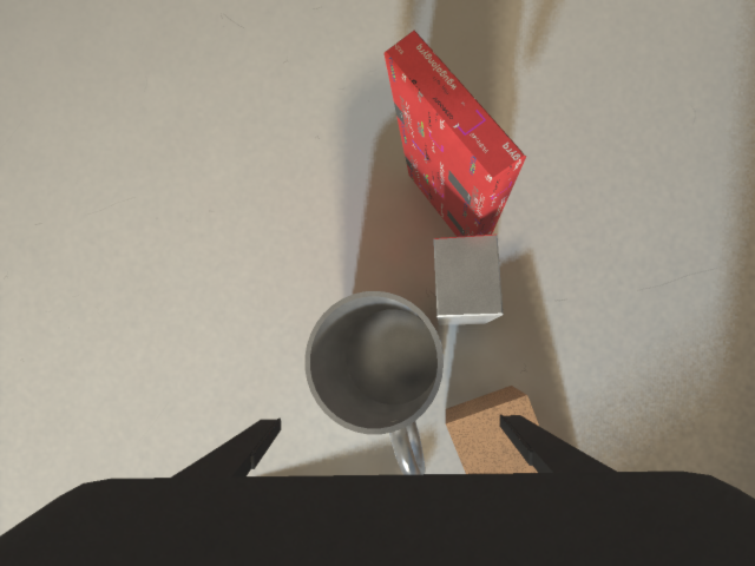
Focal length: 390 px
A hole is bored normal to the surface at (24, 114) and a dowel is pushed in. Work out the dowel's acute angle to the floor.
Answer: 90°
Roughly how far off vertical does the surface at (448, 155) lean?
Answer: 0°
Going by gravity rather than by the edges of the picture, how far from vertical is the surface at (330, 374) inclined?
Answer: 0°
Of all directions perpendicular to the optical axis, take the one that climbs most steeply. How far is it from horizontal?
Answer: 13°
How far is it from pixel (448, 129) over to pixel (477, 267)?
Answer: 3 inches
